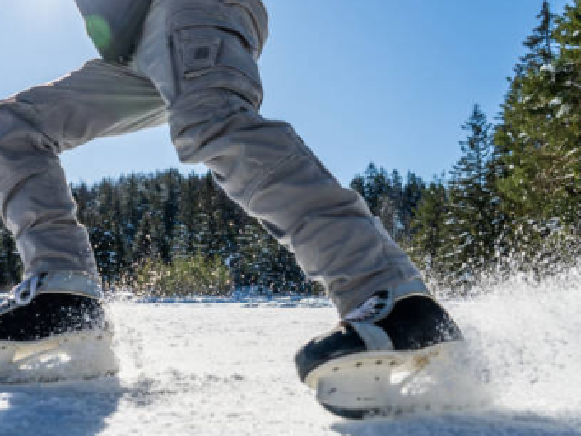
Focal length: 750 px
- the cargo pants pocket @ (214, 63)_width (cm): 17
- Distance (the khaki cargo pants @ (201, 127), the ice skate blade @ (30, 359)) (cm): 50
